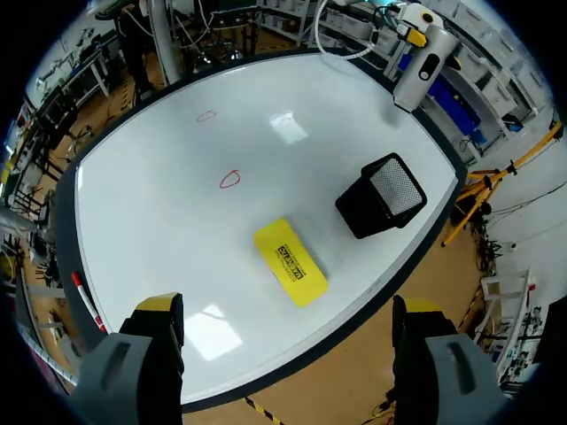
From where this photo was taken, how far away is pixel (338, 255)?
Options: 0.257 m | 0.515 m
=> 0.257 m
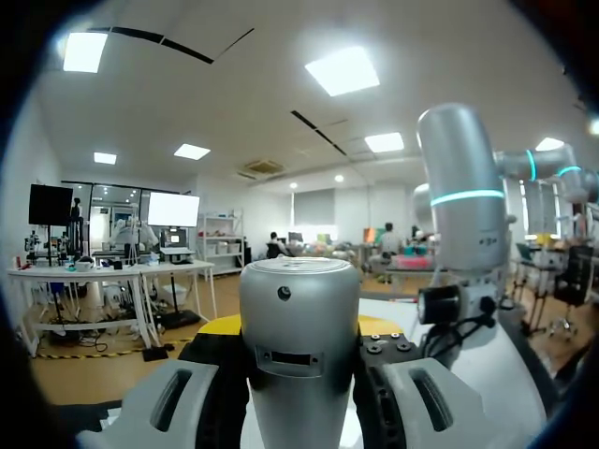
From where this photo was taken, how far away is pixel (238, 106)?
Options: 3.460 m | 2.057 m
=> 2.057 m
